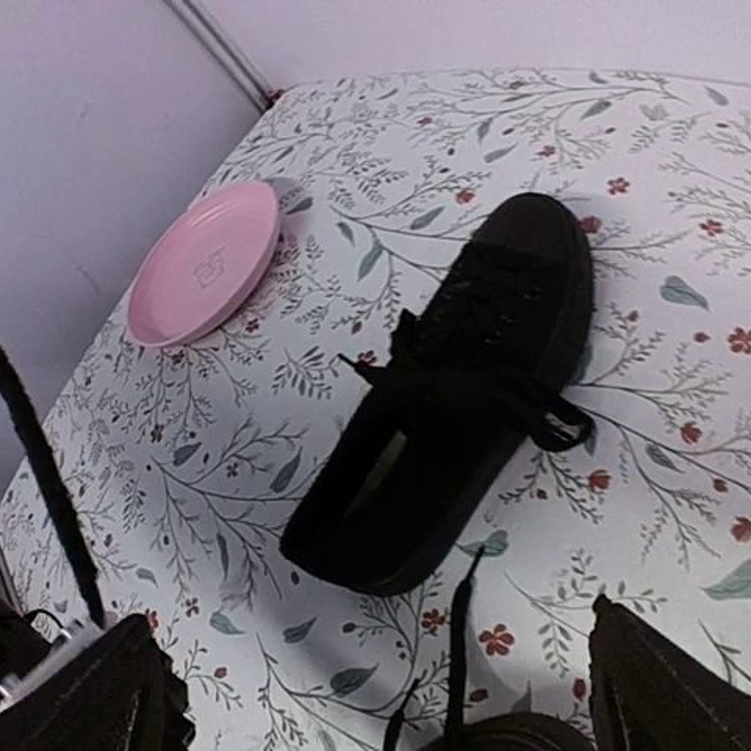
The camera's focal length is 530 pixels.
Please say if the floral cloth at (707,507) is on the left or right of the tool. Right
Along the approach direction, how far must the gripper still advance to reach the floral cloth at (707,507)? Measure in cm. 10.1 cm
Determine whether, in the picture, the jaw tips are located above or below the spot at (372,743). Above
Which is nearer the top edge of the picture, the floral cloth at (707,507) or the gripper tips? The floral cloth at (707,507)
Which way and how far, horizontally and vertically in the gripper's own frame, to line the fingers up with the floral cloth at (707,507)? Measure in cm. Right by 15.9 cm and down by 6.0 cm
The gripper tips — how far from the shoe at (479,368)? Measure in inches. 6.8 in
